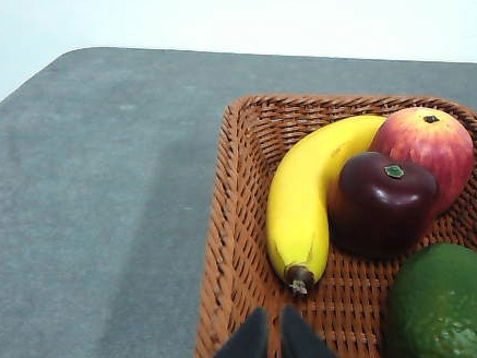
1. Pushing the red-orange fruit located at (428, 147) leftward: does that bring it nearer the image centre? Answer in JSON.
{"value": "yes"}
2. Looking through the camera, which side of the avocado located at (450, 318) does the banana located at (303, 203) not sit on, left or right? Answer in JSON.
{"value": "right"}
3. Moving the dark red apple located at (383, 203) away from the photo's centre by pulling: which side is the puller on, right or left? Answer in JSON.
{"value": "right"}
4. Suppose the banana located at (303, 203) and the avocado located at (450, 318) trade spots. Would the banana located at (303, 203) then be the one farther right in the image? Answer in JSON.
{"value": "yes"}
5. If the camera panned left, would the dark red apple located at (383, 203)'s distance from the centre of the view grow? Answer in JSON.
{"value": "yes"}
